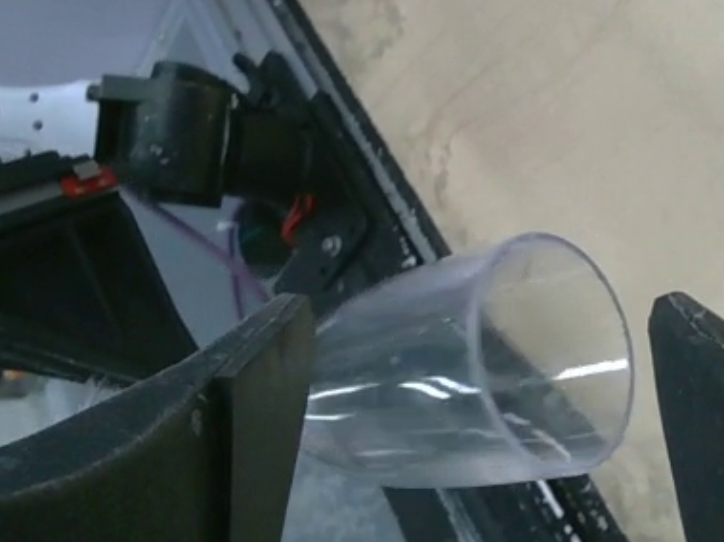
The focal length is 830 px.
Of the two, pixel (682, 86) and pixel (684, 371), which one is farther back?
pixel (682, 86)
What distance is there between pixel (398, 83) and pixel (138, 6), in cm? Leave out the unit.
37.5
How far into the scene is pixel (138, 6), counting from the camera, in cm? Leave out the unit.
81.6
Does pixel (100, 153) appear deeper in the image than pixel (535, 531)? Answer yes or no.
yes
If you stretched a string from pixel (682, 86) straight to pixel (447, 216), how long would it be, in cm? Leave out the unit.
17.2
Say the depth of pixel (398, 83). I need it in cm. Leave out the unit.
55.3
Give me the depth of pixel (447, 216). I need it in cm. Leave out the unit.
50.8
